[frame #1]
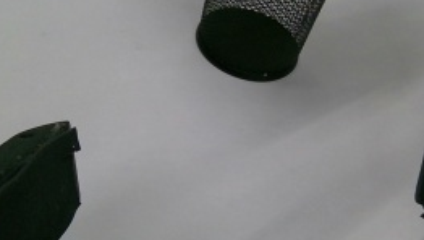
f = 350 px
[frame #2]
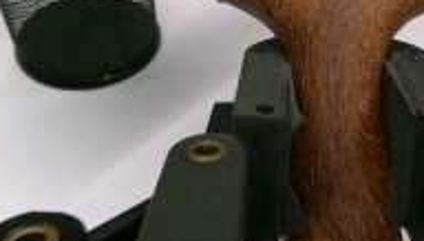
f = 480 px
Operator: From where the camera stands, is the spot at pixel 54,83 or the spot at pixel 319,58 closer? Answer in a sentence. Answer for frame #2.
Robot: The spot at pixel 319,58 is nearer.
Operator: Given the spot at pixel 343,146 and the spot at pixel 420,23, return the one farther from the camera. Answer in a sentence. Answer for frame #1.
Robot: The spot at pixel 420,23 is farther.
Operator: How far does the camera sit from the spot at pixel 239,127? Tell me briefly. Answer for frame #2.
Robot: 80 mm from the camera.
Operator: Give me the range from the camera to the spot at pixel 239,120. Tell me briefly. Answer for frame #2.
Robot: Depth: 79 mm.
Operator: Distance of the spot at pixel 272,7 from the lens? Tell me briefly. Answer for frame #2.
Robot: About 98 mm from the camera.
